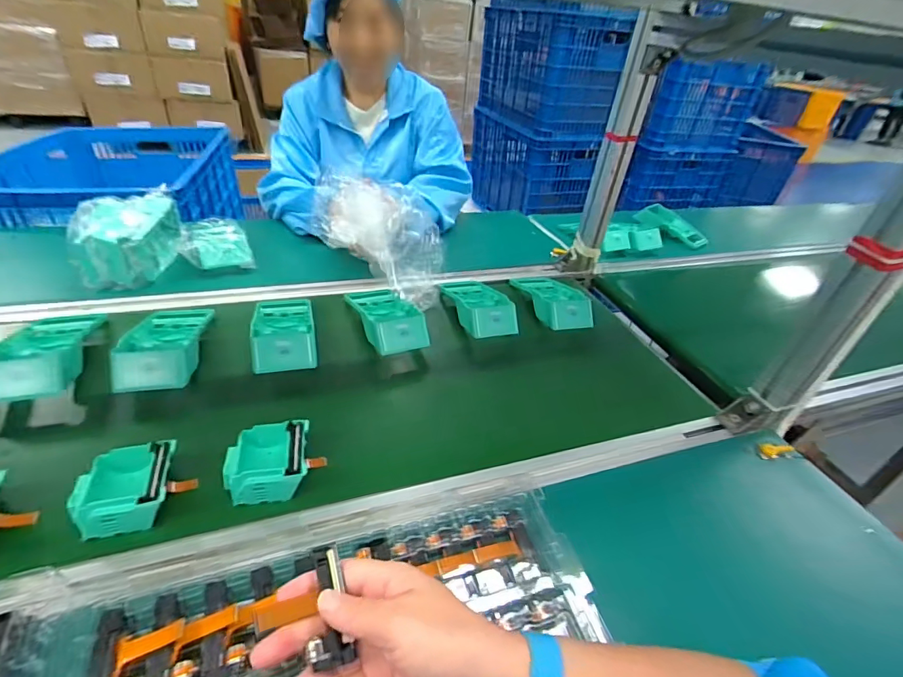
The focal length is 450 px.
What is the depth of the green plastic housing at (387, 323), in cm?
70.0
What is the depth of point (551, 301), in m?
0.785
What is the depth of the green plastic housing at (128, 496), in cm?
42.0
